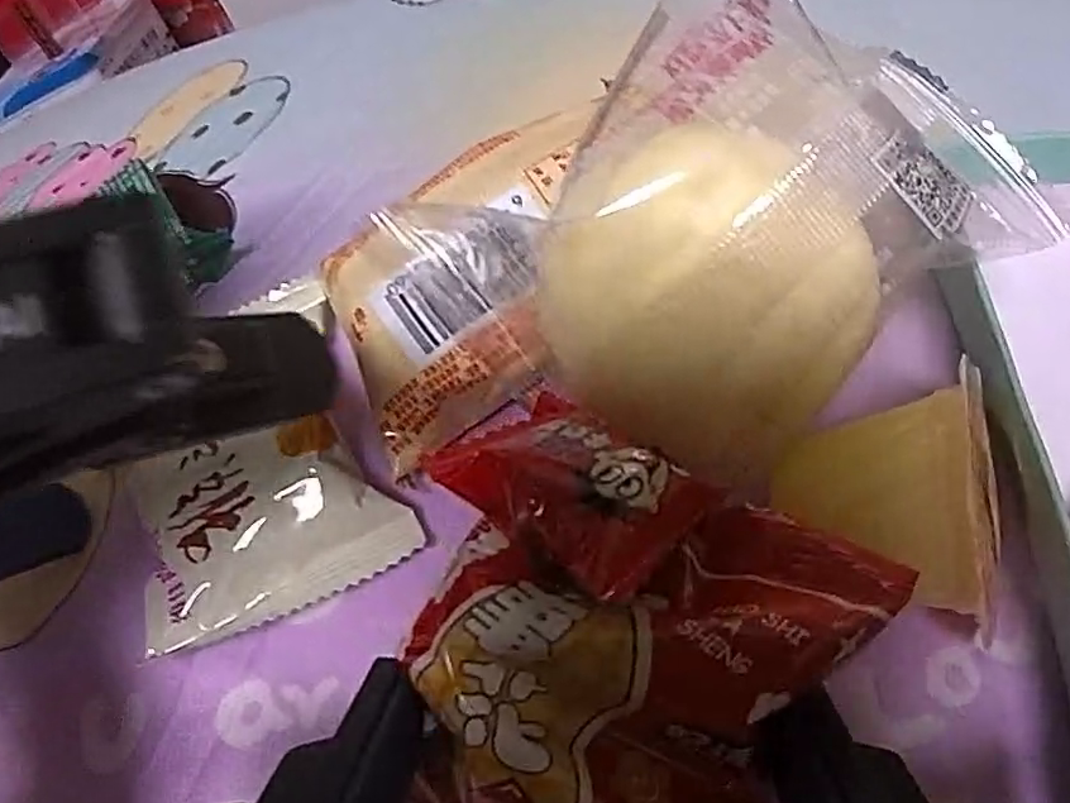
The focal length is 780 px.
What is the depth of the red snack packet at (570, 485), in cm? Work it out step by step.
True span ≈ 1.8 cm
Endpoints: (532, 538), (610, 432)
Span in the image = √((610 - 532)² + (538 - 432)²) = 132 px
Depth = focal length × true span / span in the image = 780 × 1.8 / 132 = 10.6 cm
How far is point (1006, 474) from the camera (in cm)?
13.0
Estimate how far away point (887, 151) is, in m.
0.106
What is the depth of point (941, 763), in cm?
11.5
